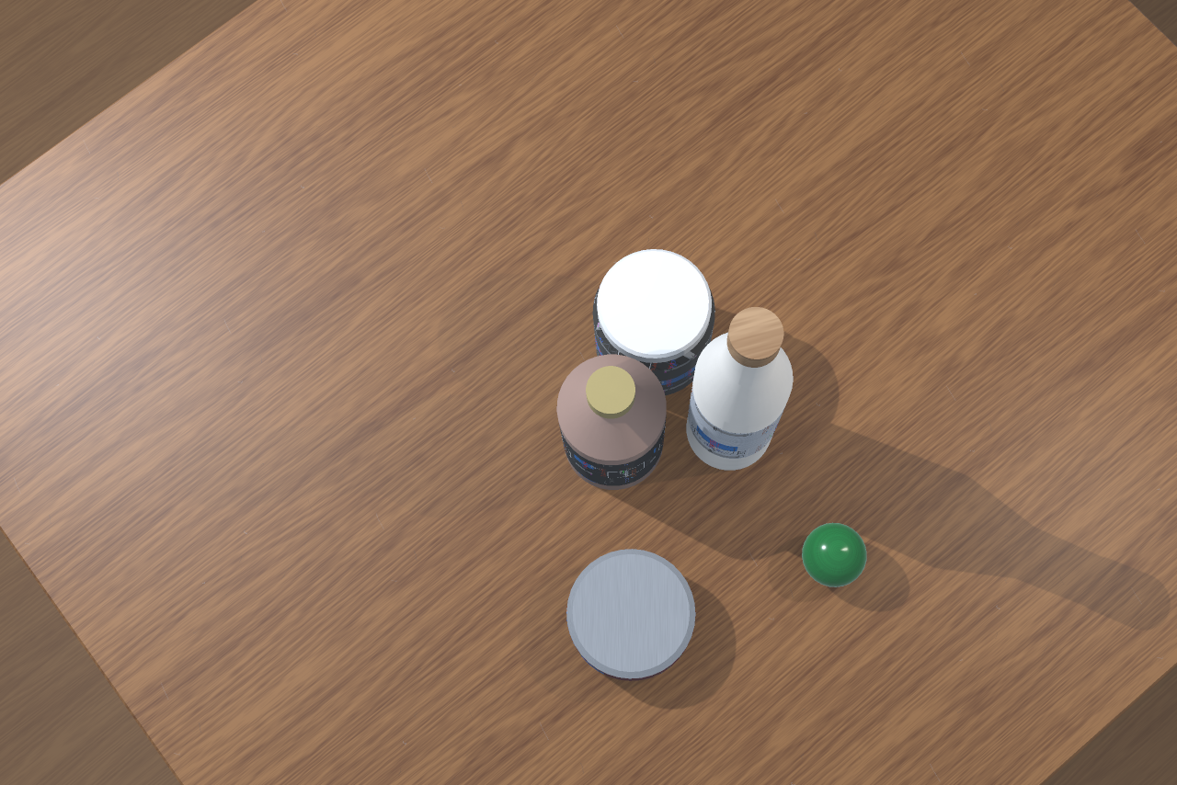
Q: Would you say the can at [631, 614] lies more than 0.71 metres from where the camera is?
[a] No
[b] Yes
A: b
Q: What's the depth to the bottle at [739, 392]?
[a] 0.360 metres
[b] 1.282 metres
[c] 0.550 metres
[d] 0.840 metres
A: d
Q: How far away from the viewer does the ball at [834, 554] sit?
[a] 0.567 metres
[b] 0.942 metres
A: b
Q: So how far away from us is the jar at [656, 314] in this picture?
[a] 2.026 metres
[b] 0.931 metres
[c] 4.411 metres
A: b
Q: please estimate depth for the spot at [579, 582]
[a] 0.951 metres
[b] 8.994 metres
[c] 2.011 metres
[d] 4.253 metres
A: a
Q: i need the depth for the spot at [699, 348]
[a] 0.944 metres
[b] 0.657 metres
A: a
